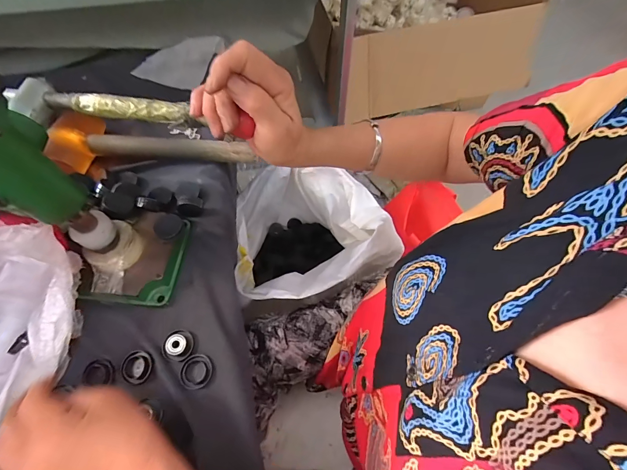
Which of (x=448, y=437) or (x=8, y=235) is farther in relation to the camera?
(x=8, y=235)

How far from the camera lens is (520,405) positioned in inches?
7.11

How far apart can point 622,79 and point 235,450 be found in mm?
442

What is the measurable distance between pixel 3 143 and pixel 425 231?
722mm

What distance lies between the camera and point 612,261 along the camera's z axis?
0.16m

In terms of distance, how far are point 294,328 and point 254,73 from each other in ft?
1.06

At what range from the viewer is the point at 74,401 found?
26.4 centimetres

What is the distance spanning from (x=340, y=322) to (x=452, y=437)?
25.1cm

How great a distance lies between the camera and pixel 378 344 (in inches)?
14.00

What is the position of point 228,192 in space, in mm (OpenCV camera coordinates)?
(-128, -64, 476)

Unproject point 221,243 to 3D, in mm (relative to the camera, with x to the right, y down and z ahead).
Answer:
(-123, 12, 421)

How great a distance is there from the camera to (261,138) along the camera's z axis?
27.4cm

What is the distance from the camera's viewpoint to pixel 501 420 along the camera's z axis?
189mm

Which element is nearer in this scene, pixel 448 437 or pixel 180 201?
pixel 448 437

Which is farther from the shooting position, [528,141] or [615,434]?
[528,141]

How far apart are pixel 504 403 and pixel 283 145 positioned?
248 mm

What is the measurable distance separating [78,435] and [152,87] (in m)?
0.54

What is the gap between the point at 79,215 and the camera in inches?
12.12

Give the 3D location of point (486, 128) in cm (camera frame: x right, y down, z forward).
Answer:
(17.2, -10.6, 31.6)

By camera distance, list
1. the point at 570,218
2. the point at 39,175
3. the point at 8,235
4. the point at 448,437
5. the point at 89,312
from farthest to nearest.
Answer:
1. the point at 89,312
2. the point at 8,235
3. the point at 39,175
4. the point at 448,437
5. the point at 570,218

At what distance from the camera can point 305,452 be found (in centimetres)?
72.5

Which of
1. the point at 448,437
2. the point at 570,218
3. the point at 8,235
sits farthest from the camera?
the point at 8,235

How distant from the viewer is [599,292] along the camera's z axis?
15.8 centimetres
